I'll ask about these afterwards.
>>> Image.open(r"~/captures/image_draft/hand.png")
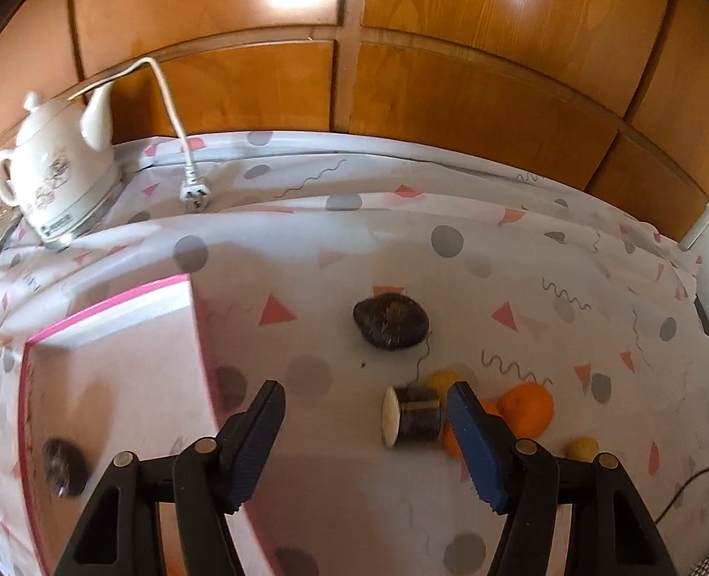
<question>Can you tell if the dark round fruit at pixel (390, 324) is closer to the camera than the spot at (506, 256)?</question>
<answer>yes</answer>
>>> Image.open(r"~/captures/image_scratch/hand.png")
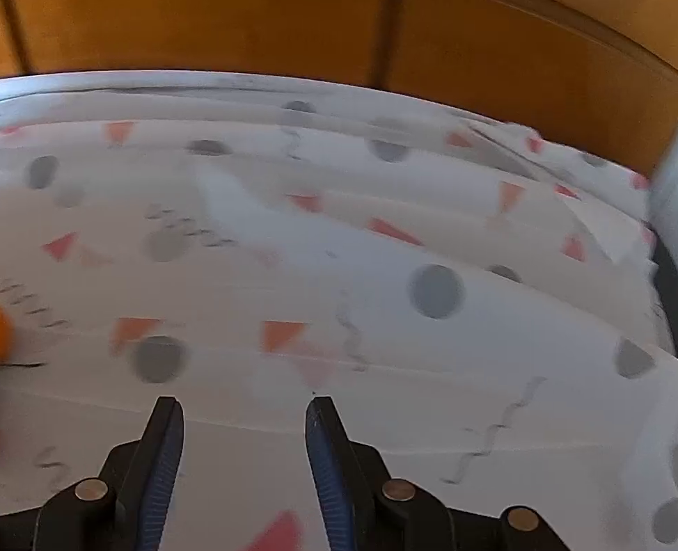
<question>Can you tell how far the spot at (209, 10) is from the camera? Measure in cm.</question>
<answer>33.0 centimeters</answer>
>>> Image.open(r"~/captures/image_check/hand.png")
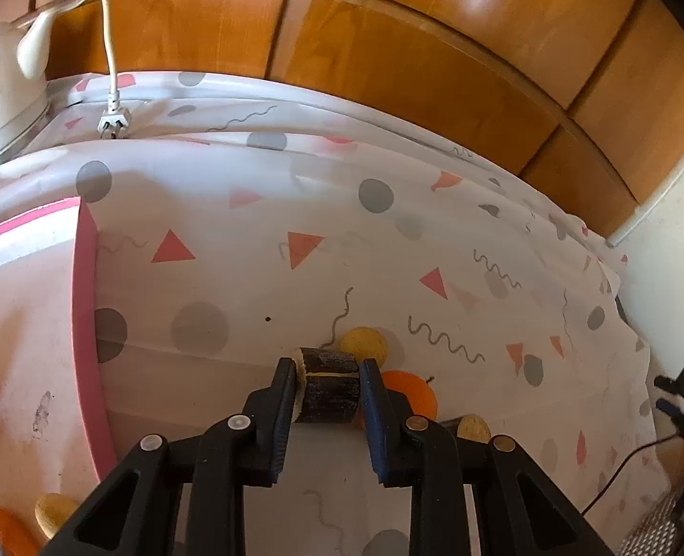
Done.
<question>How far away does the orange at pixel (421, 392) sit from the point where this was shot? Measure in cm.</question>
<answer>12.5 centimeters</answer>
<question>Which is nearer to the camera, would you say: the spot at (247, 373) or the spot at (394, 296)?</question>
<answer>the spot at (247, 373)</answer>
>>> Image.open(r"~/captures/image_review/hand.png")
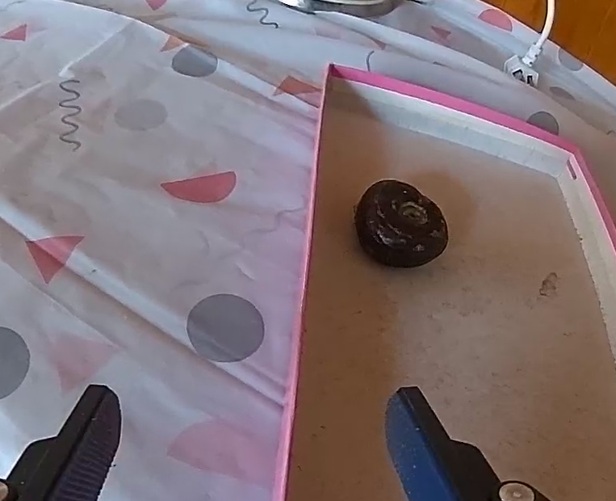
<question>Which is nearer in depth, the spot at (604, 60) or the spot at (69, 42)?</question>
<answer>the spot at (69, 42)</answer>
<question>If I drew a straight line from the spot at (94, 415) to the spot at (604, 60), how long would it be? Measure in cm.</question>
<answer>57.6 centimeters</answer>
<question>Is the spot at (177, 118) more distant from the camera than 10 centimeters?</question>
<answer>yes</answer>
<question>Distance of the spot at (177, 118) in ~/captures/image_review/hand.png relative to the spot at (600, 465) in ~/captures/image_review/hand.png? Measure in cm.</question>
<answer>29.2 centimeters</answer>
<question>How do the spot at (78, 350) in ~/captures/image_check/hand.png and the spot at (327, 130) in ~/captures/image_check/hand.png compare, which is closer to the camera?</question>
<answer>the spot at (78, 350) in ~/captures/image_check/hand.png</answer>
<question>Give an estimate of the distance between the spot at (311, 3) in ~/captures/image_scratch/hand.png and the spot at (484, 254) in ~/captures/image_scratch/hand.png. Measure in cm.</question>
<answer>25.9 centimeters</answer>
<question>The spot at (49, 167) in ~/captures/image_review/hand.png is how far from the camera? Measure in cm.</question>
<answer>22.5 centimeters</answer>
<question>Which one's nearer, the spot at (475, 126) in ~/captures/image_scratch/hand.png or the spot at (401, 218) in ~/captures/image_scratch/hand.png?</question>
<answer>the spot at (401, 218) in ~/captures/image_scratch/hand.png</answer>
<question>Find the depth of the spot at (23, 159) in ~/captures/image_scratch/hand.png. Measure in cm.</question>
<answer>27.6 centimeters</answer>
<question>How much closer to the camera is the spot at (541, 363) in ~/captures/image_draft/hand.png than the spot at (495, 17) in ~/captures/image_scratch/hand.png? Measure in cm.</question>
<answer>12.0 centimeters</answer>
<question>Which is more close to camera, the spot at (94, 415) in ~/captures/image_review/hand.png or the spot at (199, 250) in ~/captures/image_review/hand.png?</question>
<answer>the spot at (94, 415) in ~/captures/image_review/hand.png</answer>
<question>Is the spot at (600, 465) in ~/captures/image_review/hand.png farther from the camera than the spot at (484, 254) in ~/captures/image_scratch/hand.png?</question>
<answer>no</answer>
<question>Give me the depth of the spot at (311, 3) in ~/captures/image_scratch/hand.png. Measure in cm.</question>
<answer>33.0 centimeters</answer>
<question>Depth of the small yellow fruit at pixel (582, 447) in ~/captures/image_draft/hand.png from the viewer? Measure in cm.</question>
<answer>14.8 centimeters</answer>
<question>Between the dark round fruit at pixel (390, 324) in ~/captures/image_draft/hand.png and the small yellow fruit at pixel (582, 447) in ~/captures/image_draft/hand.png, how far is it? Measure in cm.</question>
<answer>17.3 centimeters</answer>
